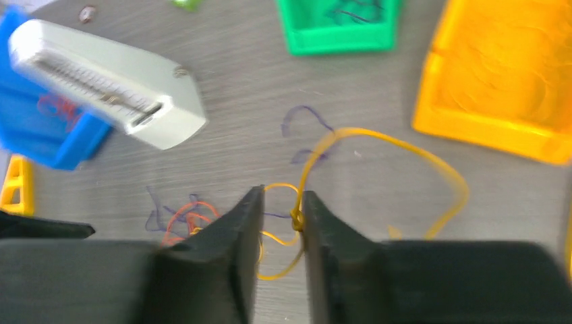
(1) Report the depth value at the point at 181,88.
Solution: Roughly 40.2 centimetres.
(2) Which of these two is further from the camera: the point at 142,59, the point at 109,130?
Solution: The point at 109,130.
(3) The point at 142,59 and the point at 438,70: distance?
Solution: Roughly 33.5 centimetres.
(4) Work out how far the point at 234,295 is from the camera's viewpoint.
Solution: Roughly 7.3 centimetres.
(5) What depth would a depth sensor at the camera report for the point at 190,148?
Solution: Roughly 42.5 centimetres.
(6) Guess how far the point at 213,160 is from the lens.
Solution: Roughly 40.5 centimetres.
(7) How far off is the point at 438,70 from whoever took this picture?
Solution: Roughly 23.9 centimetres.
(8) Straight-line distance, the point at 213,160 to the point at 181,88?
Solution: Roughly 10.9 centimetres.
